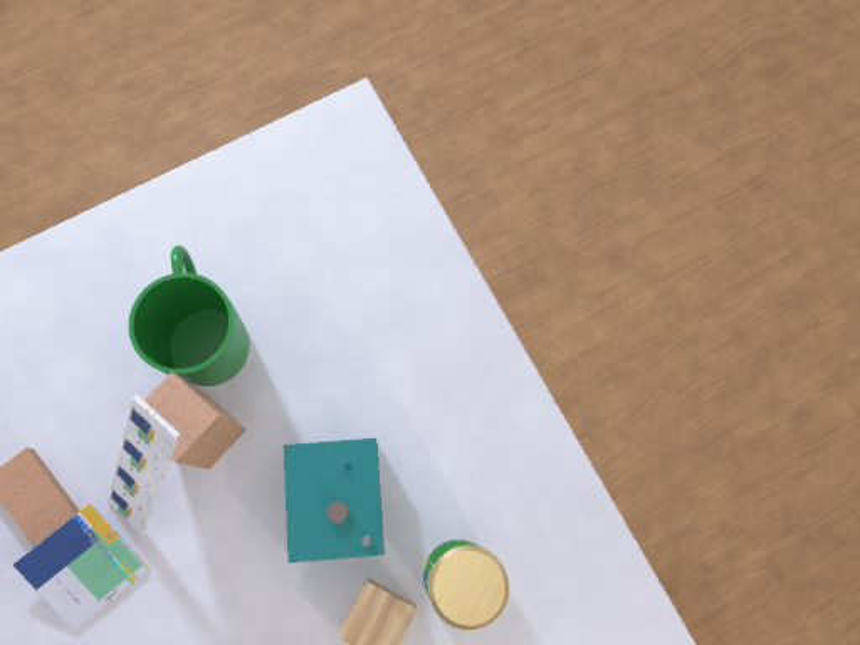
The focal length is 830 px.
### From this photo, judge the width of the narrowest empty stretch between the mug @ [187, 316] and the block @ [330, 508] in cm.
9

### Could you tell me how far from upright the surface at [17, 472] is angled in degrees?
90

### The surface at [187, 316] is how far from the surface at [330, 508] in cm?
25

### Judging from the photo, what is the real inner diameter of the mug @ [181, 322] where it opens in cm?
8

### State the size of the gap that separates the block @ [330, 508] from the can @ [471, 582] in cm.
4

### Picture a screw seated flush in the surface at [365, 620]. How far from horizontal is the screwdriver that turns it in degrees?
90

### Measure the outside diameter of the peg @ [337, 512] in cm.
2

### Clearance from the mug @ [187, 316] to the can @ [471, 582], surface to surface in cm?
25

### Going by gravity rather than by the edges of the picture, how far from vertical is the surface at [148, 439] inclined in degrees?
32

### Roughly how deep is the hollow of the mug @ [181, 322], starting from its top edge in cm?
11

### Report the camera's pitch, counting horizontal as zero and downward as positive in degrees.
77

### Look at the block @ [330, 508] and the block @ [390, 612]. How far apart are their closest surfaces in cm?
2

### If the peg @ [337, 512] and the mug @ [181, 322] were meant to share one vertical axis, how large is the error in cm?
21

